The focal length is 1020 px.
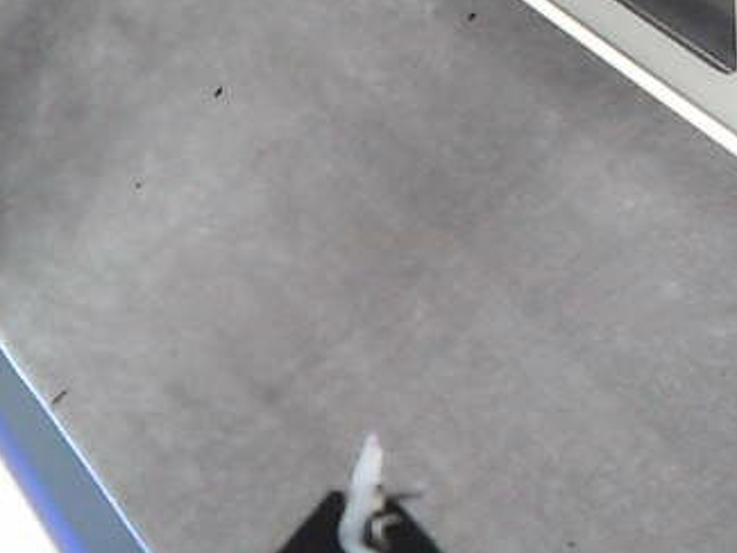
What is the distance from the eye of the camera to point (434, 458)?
38.8 cm

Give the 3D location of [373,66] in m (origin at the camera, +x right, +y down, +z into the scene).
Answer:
(0.002, -0.094, 0.461)

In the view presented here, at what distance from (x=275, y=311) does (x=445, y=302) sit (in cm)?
7.5

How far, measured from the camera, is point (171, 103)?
491mm

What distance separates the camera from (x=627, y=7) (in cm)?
34.6

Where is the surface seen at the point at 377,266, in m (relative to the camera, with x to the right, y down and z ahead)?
(0.004, -0.004, 0.425)

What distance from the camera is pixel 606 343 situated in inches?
15.06

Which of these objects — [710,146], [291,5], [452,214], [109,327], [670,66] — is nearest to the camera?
[670,66]

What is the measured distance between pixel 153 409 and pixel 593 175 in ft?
0.682

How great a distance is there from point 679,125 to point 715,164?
2.2 centimetres

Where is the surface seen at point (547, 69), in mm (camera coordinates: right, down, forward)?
(75, -87, 432)

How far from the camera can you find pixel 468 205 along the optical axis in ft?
1.384

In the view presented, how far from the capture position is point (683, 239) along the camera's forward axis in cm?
38.7

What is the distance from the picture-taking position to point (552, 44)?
435 mm

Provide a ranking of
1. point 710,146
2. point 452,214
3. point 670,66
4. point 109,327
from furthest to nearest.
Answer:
point 109,327 → point 452,214 → point 710,146 → point 670,66

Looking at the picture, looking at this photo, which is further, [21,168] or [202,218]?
[21,168]

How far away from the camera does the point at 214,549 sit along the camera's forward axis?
40.5cm

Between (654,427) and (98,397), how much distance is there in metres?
0.235

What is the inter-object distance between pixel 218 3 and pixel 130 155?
87mm

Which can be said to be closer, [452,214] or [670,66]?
[670,66]

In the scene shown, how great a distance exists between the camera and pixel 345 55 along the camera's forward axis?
46.7cm

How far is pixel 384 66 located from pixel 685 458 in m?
0.214

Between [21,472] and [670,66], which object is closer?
[670,66]
